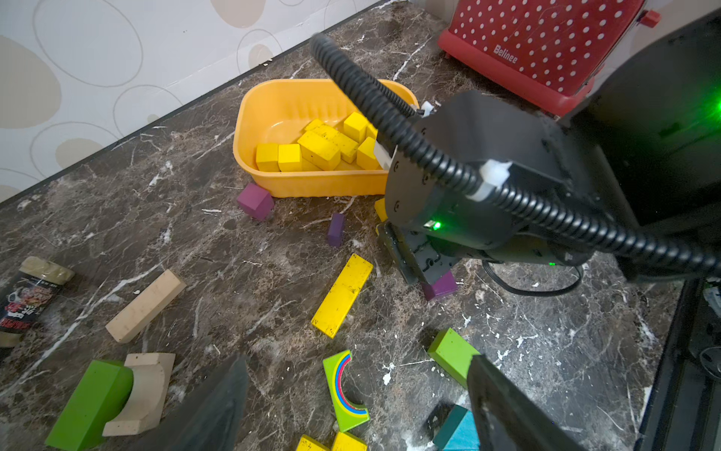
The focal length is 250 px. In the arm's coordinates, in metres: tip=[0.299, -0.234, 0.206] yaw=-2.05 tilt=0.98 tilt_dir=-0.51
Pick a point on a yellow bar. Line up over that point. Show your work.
Yellow bar: at (334, 309)
Going straight down, the gripper lands at: (351, 371)
Gap right in the picture ≈ -0.019 m
Gap up in the picture ≈ 0.058 m
Picture right, in the arm's axes = (cos(yaw), sin(yaw)) = (cos(-2.05), sin(-2.05)) = (-0.461, -0.887)
Picture up, in the arm's axes = (-sin(yaw), cos(yaw)) = (0.887, -0.461)
Move = gap right * picture right + gap up * picture up = -0.019 * (-0.461, -0.887) + 0.058 * (0.887, -0.461) = (0.060, -0.010) m
Goal = tip + move = (0.299, -0.234) + (0.060, -0.010) = (0.359, -0.244) m
Distance to move = sqrt(0.060^2 + (-0.010)^2) = 0.061 m
Lined up to begin with (within 0.02 m)? 0.061 >= 0.02, so no
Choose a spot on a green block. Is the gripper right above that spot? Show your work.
Green block: at (101, 393)
Going straight down, the gripper lands at: (351, 371)
Gap right in the picture ≈ -0.223 m
Gap up in the picture ≈ -0.015 m
Picture right, in the arm's axes = (cos(yaw), sin(yaw)) = (cos(-2.05), sin(-2.05)) = (-0.461, -0.887)
Picture up, in the arm's axes = (-sin(yaw), cos(yaw)) = (0.887, -0.461)
Move = gap right * picture right + gap up * picture up = -0.223 * (-0.461, -0.887) + (-0.015) * (0.887, -0.461) = (0.089, 0.205) m
Goal = tip + move = (0.299, -0.234) + (0.089, 0.205) = (0.388, -0.029) m
Distance to move = sqrt(0.089^2 + 0.205^2) = 0.223 m
Lined up (within 0.02 m)? 0.223 >= 0.02, so no
